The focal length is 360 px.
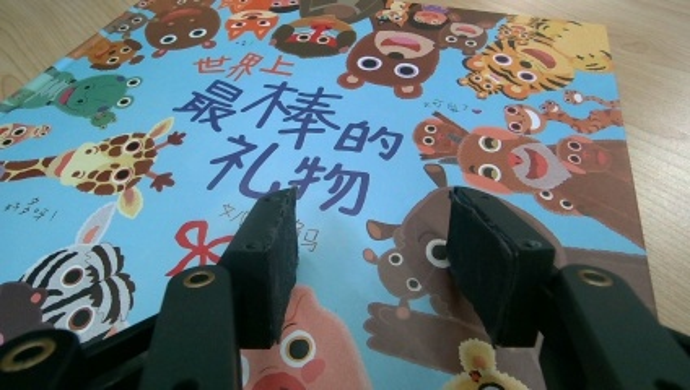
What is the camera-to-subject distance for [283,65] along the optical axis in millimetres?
172

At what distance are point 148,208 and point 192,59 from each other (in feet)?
0.302

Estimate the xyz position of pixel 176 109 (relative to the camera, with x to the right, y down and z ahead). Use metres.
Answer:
(-0.074, -0.038, 0.156)

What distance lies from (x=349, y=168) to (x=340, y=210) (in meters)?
0.019

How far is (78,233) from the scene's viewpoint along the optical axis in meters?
0.120

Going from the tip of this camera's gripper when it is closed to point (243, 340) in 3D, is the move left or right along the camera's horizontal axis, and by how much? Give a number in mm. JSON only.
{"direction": "left", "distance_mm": 29}

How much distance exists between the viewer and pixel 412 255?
0.110m

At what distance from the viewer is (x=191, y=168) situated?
0.135 m

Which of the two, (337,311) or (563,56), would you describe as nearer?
(337,311)

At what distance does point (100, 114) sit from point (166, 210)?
0.070m

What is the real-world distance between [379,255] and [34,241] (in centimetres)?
11.6

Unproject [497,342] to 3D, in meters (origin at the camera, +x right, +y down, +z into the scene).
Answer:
(0.031, 0.030, 0.071)

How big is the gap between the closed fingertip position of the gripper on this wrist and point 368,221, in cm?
0.6

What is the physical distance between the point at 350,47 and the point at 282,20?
0.049 metres

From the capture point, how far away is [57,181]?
13.4 cm

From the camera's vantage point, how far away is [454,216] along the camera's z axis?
8.7 centimetres

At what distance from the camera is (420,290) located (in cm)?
10.3

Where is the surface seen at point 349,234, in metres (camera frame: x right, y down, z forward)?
(0.002, 0.013, 0.115)

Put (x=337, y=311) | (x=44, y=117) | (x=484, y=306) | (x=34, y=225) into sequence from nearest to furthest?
(x=484, y=306) < (x=337, y=311) < (x=34, y=225) < (x=44, y=117)

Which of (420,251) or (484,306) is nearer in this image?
(484,306)

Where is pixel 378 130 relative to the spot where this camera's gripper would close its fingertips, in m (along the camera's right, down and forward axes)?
(0.005, -0.032, 0.030)

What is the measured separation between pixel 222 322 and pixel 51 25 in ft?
1.010

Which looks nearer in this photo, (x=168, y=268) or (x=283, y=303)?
(x=283, y=303)

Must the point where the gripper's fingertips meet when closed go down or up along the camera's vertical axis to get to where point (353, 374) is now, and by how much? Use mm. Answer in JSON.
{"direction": "down", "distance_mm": 40}

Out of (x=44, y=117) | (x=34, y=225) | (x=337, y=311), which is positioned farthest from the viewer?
(x=44, y=117)

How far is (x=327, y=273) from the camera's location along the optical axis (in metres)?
0.107

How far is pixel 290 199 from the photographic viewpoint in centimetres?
9.3
